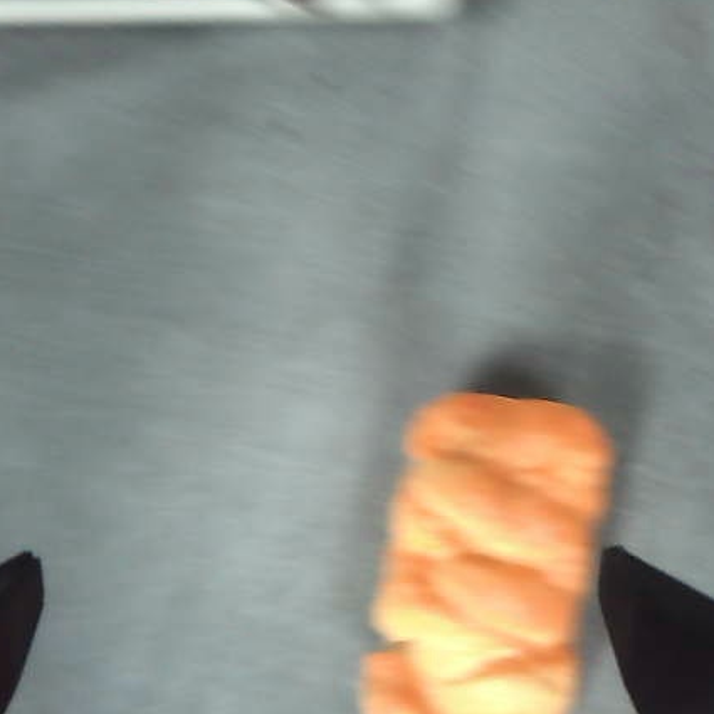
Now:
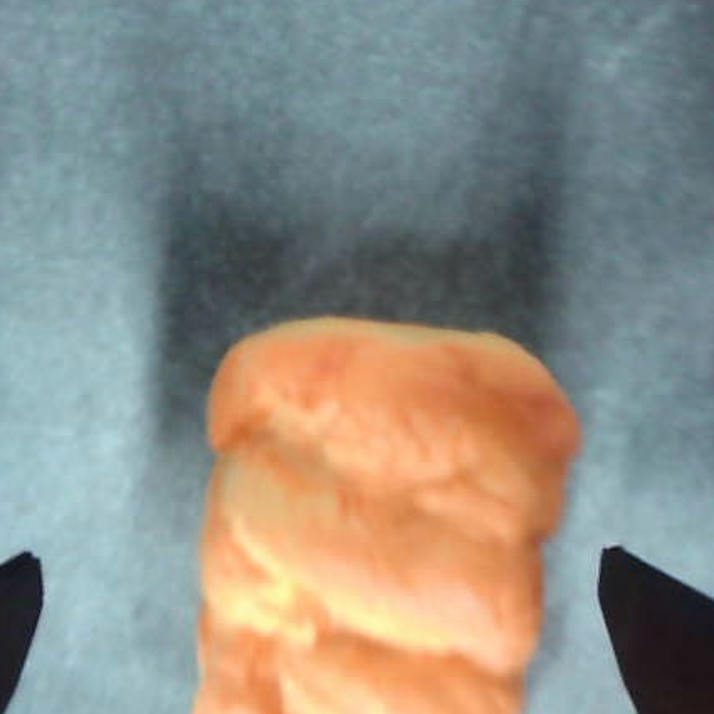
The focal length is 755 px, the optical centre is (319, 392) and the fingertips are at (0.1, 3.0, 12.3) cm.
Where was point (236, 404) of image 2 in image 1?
[425, 430]
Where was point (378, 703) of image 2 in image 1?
[487, 584]
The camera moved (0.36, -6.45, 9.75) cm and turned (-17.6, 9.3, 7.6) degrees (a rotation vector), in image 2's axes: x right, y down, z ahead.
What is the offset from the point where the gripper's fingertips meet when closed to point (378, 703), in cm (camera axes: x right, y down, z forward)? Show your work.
Same point in image 1: (487, 584)
Lens distortion: small
Without the rotation = (487, 584) rotated by (17.6, -9.3, -7.6) degrees = (366, 332)
Parallax in y = 332 - 703 = -371 px
Pixels from centre = 332 - 392 = -60 px
Depth = (focal length · move down - pixels from centre · move ahead) / parallax = (755 · (-6.45) - (-60) · 9.75) / (-371) = (-4869.75 - (-585)) / (-371) = -4284.75 / (-371) = 11.5 cm
Right of the camera = (x - centre x) · depth / focal length = (378 - 319) · 11.5 / 755 = 0.9 cm
Down from the camera = (y - centre y) · depth / focal length = (703 - 392) · 11.5 / 755 = 4.7 cm
Offset = (right, down, depth) - fingertips = (0.9, 4.7, 11.5) - (0.1, 3.0, 12.3) = (0.8, 1.7, -0.8) cm
Between the fingers? maybe
